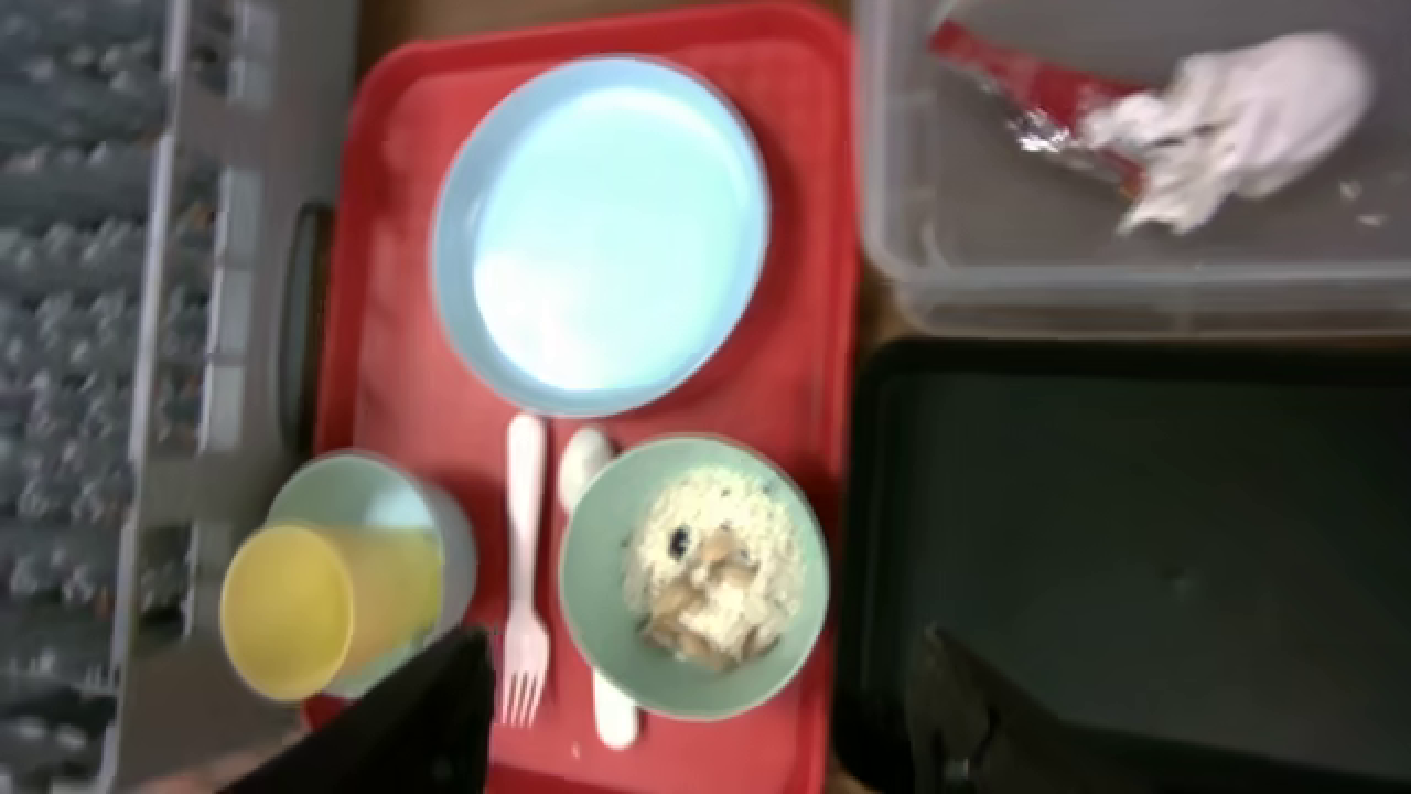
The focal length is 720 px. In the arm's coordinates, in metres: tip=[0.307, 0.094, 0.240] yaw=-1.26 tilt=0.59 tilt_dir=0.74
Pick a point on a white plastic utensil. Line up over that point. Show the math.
White plastic utensil: at (525, 636)
Spot straight below the gripper: (839, 528)
Offset right in the picture ≈ -0.161 m
Offset up in the picture ≈ -0.061 m
Picture right, in the arm's axes = (cos(yaw), sin(yaw)) = (cos(-1.26), sin(-1.26)) = (0.306, -0.952)
Picture up, in the arm's axes = (-sin(yaw), cos(yaw)) = (0.952, 0.306)
Move = offset right · picture right + offset up · picture up = -0.161 · (0.306, -0.952) + (-0.061) · (0.952, 0.306) = (-0.107, 0.135) m
New position = tip + move = (0.307, 0.094) + (-0.107, 0.135) = (0.200, 0.229) m
Distance to move = √((-0.107)² + 0.135²) = 0.172 m
Lined up already (within 0.02 m)? 0.172 ≥ 0.02, so no
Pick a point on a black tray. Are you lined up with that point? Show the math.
Black tray: at (1129, 506)
Spot straight below the gripper: (839, 528)
Offset right in the picture ≈ 0.118 m
Offset up in the picture ≈ 0.011 m
Picture right, in the arm's axes = (cos(yaw), sin(yaw)) = (cos(-1.26), sin(-1.26)) = (0.306, -0.952)
Picture up, in the arm's axes = (-sin(yaw), cos(yaw)) = (0.952, 0.306)
Move = offset right · picture right + offset up · picture up = 0.118 · (0.306, -0.952) + 0.011 · (0.952, 0.306) = (0.047, -0.109) m
New position = tip + move = (0.307, 0.094) + (0.047, -0.109) = (0.354, -0.015) m
Distance to move = √(0.047² + (-0.109)²) = 0.119 m
Lined up (within 0.02 m)? 0.119 ≥ 0.02, so no
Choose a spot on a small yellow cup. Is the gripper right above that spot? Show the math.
Small yellow cup: at (356, 592)
Spot straight below the gripper: (839, 528)
Offset right in the picture ≈ -0.199 m
Offset up in the picture ≈ -0.028 m
Picture right, in the arm's axes = (cos(yaw), sin(yaw)) = (cos(-1.26), sin(-1.26)) = (0.306, -0.952)
Picture up, in the arm's axes = (-sin(yaw), cos(yaw)) = (0.952, 0.306)
Move = offset right · picture right + offset up · picture up = -0.199 · (0.306, -0.952) + (-0.028) · (0.952, 0.306) = (-0.088, 0.181) m
New position = tip + move = (0.307, 0.094) + (-0.088, 0.181) = (0.219, 0.275) m
Distance to move = √((-0.088)² + 0.181²) = 0.201 m
Lined up (within 0.02 m)? 0.201 ≥ 0.02, so no
